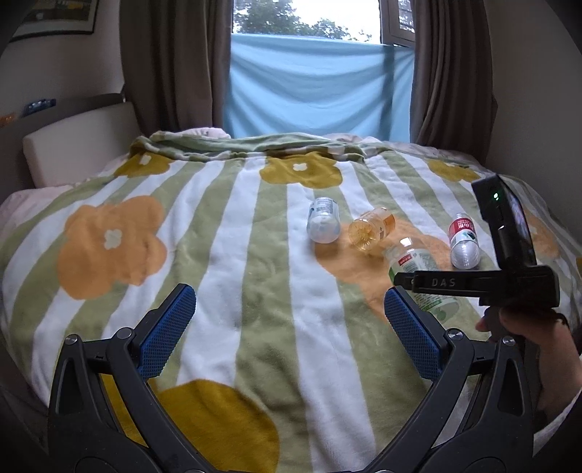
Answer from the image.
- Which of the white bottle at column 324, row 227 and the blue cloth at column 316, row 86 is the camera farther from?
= blue cloth
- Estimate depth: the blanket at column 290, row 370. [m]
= 0.201
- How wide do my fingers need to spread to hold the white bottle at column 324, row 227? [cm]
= 5.6
